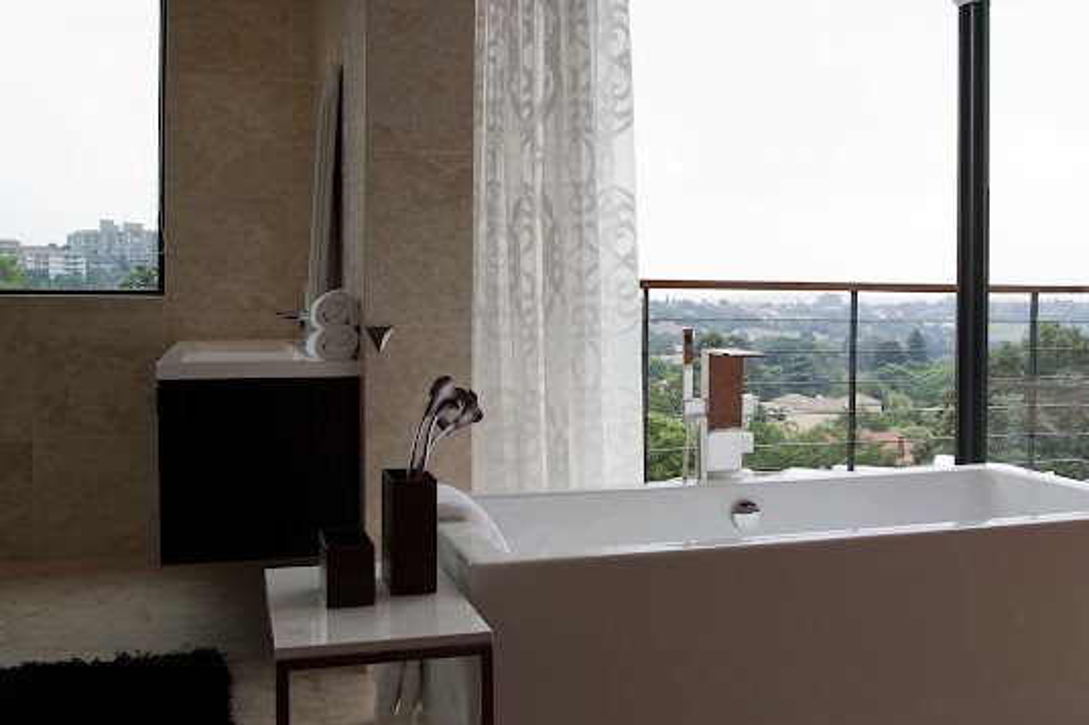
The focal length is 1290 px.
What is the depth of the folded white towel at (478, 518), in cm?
272.5
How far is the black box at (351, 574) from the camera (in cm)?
225.4
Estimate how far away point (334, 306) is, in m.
3.812
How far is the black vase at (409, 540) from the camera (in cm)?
235.9
